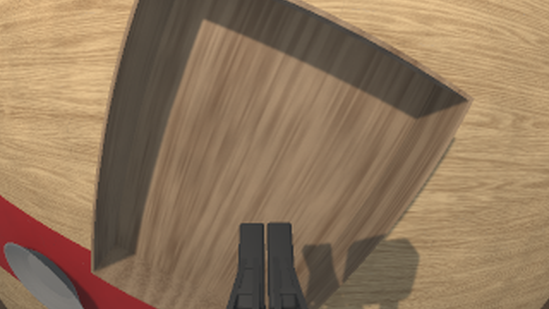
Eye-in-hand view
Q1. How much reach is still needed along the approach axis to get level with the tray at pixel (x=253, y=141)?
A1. 8.2 cm

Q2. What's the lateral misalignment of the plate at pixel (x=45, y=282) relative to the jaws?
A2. Left 33.6 cm

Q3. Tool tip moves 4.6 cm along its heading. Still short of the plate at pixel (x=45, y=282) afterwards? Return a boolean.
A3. False

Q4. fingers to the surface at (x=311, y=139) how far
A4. 8.8 cm

